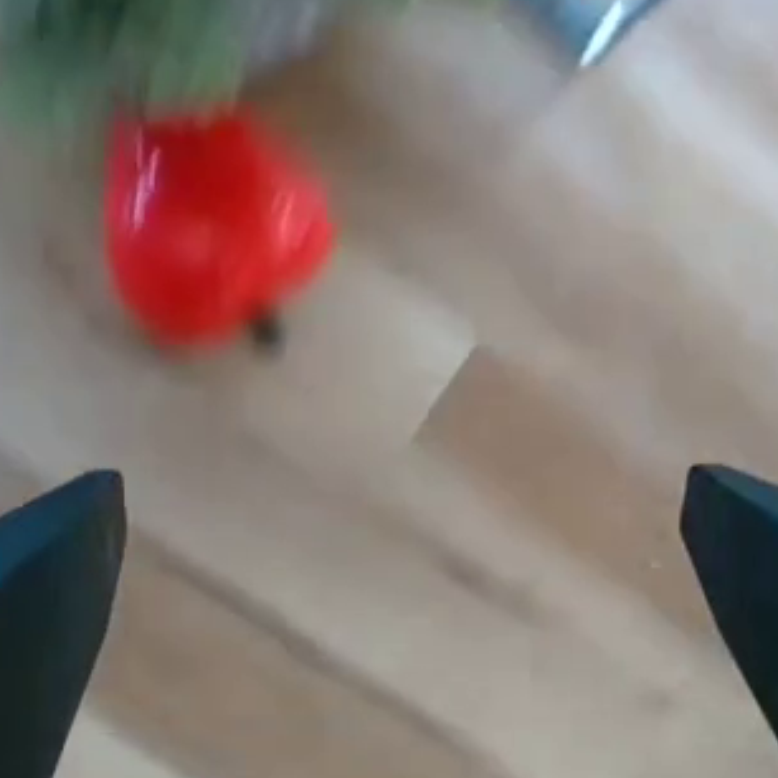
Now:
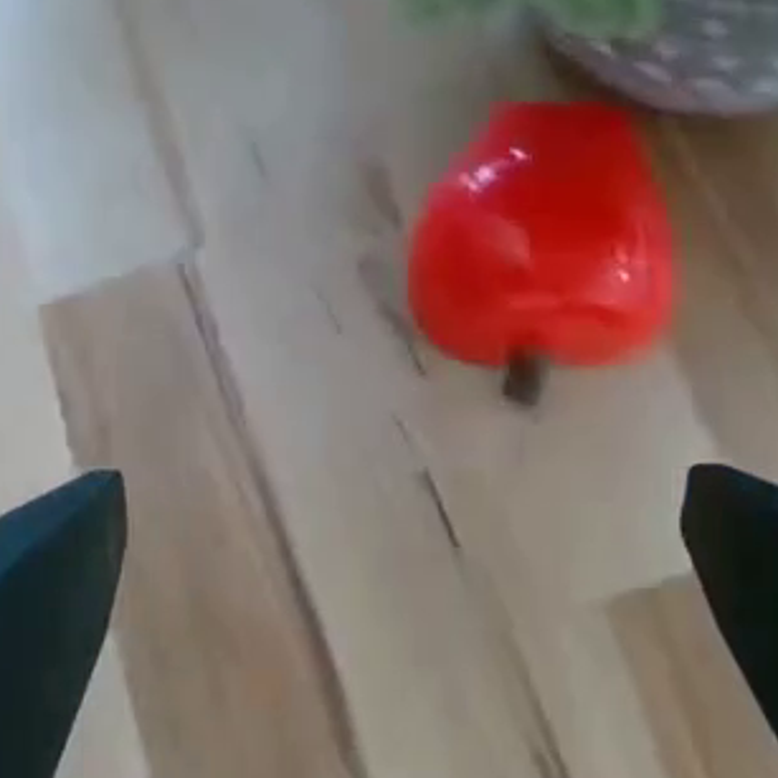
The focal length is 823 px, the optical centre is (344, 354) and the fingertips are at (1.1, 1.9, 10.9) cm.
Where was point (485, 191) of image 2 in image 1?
[145, 214]
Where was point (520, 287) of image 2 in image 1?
[227, 273]
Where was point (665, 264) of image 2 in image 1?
[310, 190]
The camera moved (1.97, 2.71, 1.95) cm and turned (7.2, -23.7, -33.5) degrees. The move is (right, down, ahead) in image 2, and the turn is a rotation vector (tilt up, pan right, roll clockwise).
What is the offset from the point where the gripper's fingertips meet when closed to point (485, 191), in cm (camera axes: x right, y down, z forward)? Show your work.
Match in image 1: (145, 214)
Lens distortion: small
With the camera's turn undone = (145, 214) rotated by (-7.2, 23.7, 33.5) degrees = (552, 327)
Disparity in y = 327 - 191 = 136 px
Pixels from centre = 327 - 354 = -27 px
Depth = (focal length * move down - pixels from centre * move ahead) / disparity = (823 * 2.71 - (-27) * 1.95) / 136 = (2230.33 - (-52.65)) / 136 = 2282.98 / 136 = 16.8 cm
Right of the camera = (x - centre x) * depth / focal length = (485 - 344) * 16.8 / 823 = 2.9 cm
Down from the camera = (y - centre y) * depth / focal length = (191 - 354) * 16.8 / 823 = -3.3 cm
From the fingertips = (right, down, depth) - fingertips = (2.9, -3.3, 16.8) - (1.1, 1.9, 10.9) = (1.8, -5.2, 5.9) cm
Would the fingertips close on that exact spot? no
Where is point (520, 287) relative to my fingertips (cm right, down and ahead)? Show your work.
Match in image 1: (227, 273)
Lens distortion: small
With the camera's turn undone = (227, 273) rotated by (-7.2, 23.7, 33.5) degrees = (591, 419)
Disparity in y = 419 - 287 = 132 px
Pixels from centre = 419 - 354 = 65 px
Depth = (focal length * move down - pixels from centre * move ahead) / disparity = (823 * 2.71 - 65 * 1.95) / 132 = (2230.33 - 126.75) / 132 = 2103.58 / 132 = 15.9 cm
Right of the camera = (x - centre x) * depth / focal length = (520 - 344) * 15.9 / 823 = 3.4 cm
Down from the camera = (y - centre y) * depth / focal length = (287 - 354) * 15.9 / 823 = -1.3 cm
From the fingertips = (right, down, depth) - fingertips = (3.4, -1.3, 15.9) - (1.1, 1.9, 10.9) = (2.3, -3.2, 5.0) cm
Would the fingertips close on that exact spot? no
